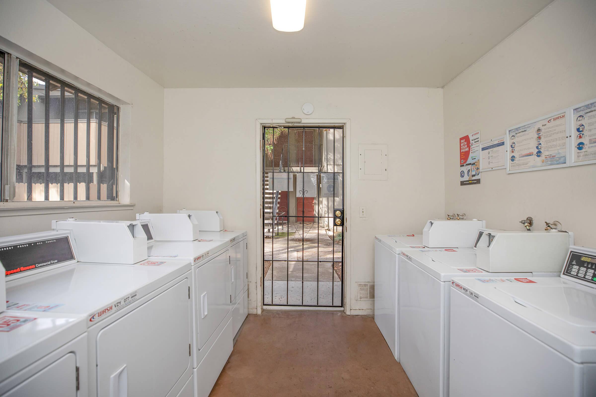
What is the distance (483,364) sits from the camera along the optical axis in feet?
3.30

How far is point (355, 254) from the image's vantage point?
2783 mm

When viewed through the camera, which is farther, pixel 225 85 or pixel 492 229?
pixel 225 85

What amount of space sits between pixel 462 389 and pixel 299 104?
8.77 ft

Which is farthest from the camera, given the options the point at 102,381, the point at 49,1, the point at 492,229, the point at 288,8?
the point at 492,229

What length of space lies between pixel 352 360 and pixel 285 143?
88.7 inches

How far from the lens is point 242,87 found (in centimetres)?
282

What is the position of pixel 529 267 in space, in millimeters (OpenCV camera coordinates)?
(1241, 368, 1332)

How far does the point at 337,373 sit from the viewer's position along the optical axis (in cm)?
186

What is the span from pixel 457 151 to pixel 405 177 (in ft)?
1.82

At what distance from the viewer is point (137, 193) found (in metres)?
2.40

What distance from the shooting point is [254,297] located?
2791mm

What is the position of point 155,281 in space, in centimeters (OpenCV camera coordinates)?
(-65, 37, 112)

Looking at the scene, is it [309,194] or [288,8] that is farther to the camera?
[309,194]

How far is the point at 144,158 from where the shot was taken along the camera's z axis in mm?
2500

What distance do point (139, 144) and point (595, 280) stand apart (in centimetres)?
330

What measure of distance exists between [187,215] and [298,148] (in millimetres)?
1480

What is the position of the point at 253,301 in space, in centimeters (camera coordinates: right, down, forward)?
(-50, 116, 279)

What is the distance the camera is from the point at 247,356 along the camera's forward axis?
81.0 inches

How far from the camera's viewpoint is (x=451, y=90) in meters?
2.63

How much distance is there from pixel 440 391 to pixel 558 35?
87.5 inches

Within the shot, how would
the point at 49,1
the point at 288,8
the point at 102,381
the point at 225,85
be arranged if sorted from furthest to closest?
the point at 225,85, the point at 49,1, the point at 288,8, the point at 102,381

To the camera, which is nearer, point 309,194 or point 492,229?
point 492,229
